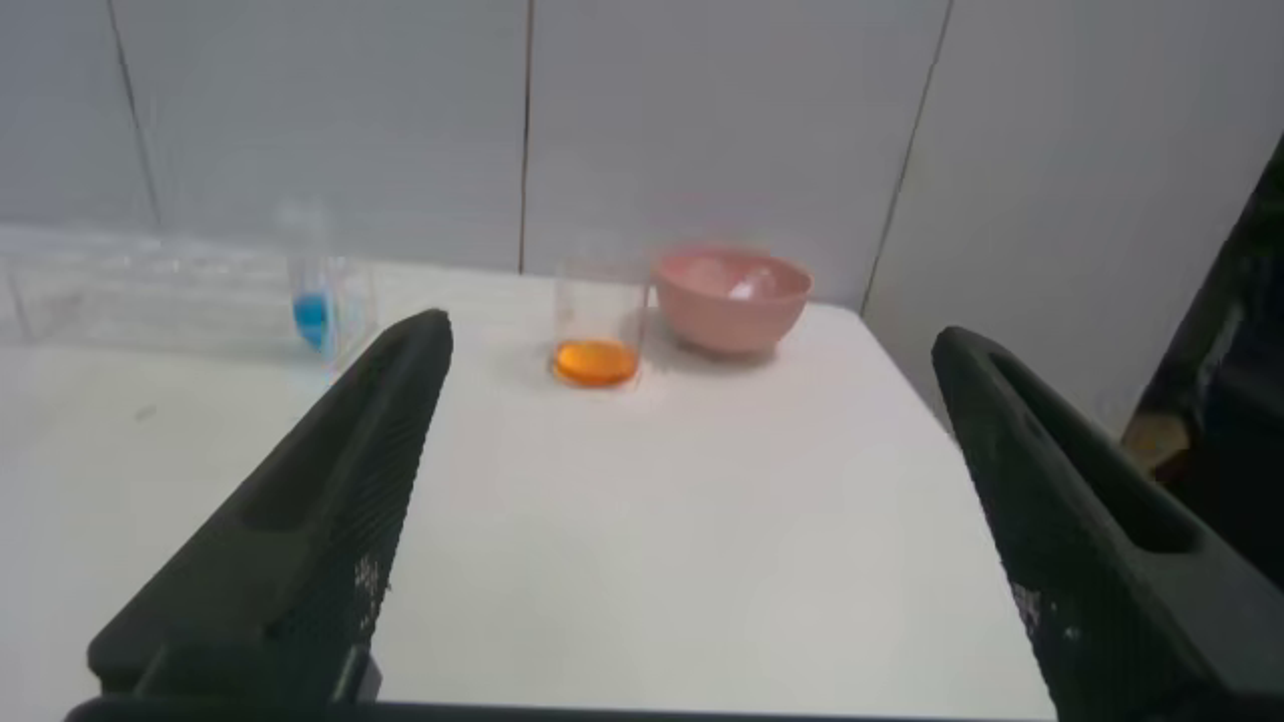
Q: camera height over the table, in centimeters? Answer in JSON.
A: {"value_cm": 26.2}
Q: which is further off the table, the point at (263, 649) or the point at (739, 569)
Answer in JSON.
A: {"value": "point at (263, 649)"}
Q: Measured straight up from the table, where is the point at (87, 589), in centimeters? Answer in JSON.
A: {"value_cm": 0.0}
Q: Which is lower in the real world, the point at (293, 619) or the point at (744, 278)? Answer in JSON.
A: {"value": "point at (744, 278)"}
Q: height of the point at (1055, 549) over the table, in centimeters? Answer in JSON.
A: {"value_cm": 20.9}
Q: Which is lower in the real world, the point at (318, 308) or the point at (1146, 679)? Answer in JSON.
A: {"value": "point at (318, 308)"}
